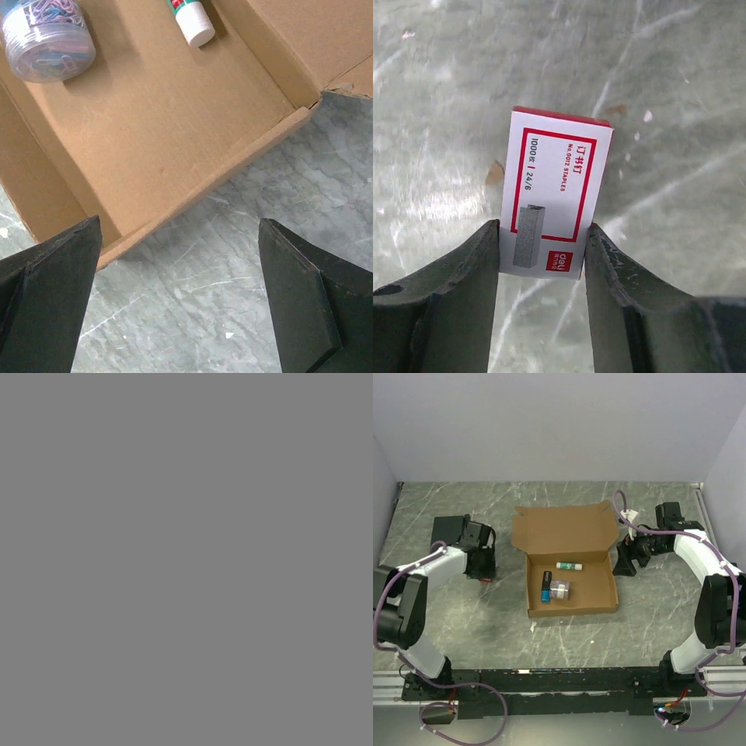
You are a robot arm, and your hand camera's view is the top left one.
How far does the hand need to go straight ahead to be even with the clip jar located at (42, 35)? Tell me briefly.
128 millimetres in the pointing direction.

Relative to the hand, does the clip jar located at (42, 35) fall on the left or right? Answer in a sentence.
I'm going with left.

